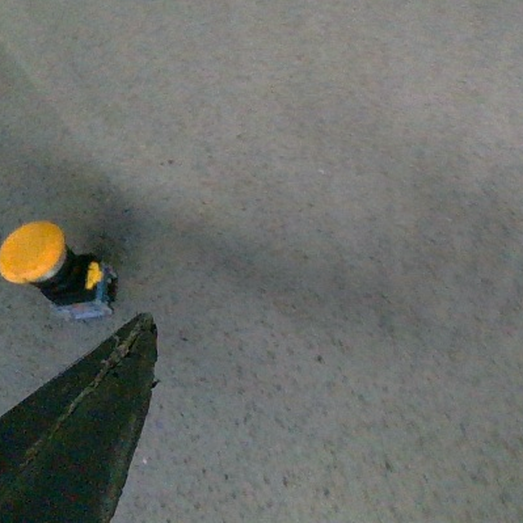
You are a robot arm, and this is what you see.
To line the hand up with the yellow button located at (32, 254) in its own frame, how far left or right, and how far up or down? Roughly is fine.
The sideways and vertical offset from the gripper's axis to the yellow button located at (32, 254) is 0.17 m left and 0.09 m down.
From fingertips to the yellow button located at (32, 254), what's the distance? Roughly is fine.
Straight-line range from the fingertips to the yellow button located at (32, 254): 0.25 m.
